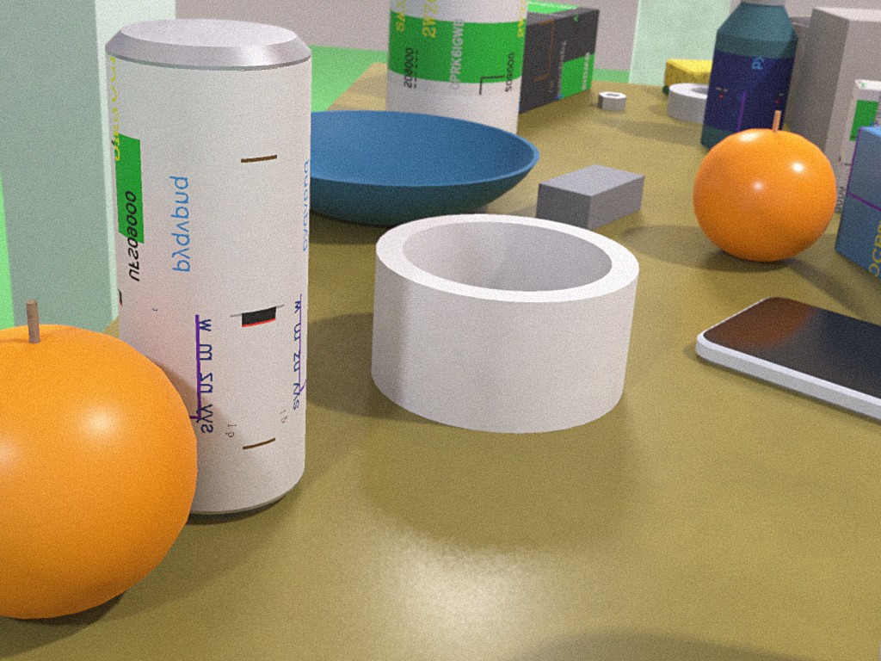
Input: I need to know if point (422, 34) is closer than 1000 millimetres to the camera. True or false?
Output: True.
Input: Point (349, 163) from point (488, 316), distance, in mm?
Output: About 318 millimetres.
Input: What depth would a depth sensor at the camera report for the bowl at (409, 161), in mm?
Output: About 678 millimetres.
Input: Determine whether the block at (589, 197) is positioned at a distance of less than 430 millimetres from the camera. True or false?
Output: False.
Input: Taking the can at (217, 239) as the closer one, how much farther is point (532, 52), in mm?
Output: About 562 millimetres.
Input: Find the depth of point (0, 594). In mm, please.
Output: About 259 millimetres.
